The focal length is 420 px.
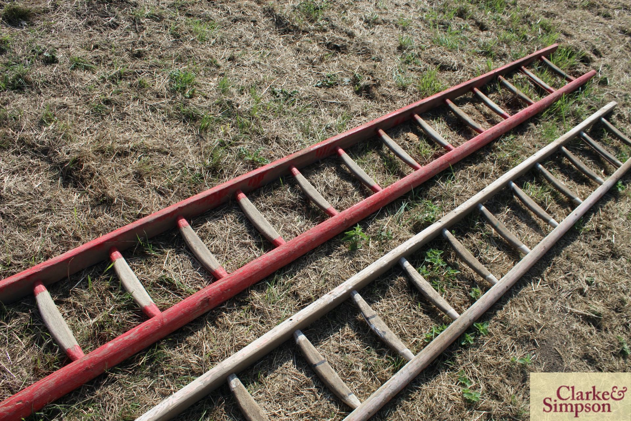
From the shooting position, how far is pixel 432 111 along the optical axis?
15.6 feet

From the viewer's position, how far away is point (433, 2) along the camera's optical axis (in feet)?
20.3

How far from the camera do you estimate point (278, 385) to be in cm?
272

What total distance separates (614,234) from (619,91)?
2.65 m

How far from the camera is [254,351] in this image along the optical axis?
2635mm

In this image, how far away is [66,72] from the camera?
13.1 feet

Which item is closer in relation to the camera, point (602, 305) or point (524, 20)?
point (602, 305)

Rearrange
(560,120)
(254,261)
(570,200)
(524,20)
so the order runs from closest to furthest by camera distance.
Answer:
(254,261) → (570,200) → (560,120) → (524,20)

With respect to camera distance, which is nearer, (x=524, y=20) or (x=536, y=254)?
(x=536, y=254)

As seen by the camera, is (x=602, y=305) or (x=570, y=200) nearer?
(x=602, y=305)

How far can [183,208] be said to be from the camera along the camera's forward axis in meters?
3.16

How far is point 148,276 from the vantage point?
3014mm

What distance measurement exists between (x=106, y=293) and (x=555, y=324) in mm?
3326

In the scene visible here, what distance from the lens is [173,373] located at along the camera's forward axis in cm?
266

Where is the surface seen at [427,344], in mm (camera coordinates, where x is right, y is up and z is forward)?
(796, -953, 3031)

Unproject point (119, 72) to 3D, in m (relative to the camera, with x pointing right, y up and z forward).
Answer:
(-1.90, 1.33, 4.11)

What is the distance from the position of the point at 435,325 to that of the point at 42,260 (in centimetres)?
283

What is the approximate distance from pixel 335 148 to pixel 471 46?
304 cm

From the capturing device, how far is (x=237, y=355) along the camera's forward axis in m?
2.61

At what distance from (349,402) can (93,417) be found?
1.50m

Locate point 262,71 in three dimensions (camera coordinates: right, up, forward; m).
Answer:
(-0.58, 1.49, 4.57)

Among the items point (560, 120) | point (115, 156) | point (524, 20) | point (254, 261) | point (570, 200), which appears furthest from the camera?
point (524, 20)

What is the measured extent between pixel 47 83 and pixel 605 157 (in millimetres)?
5666
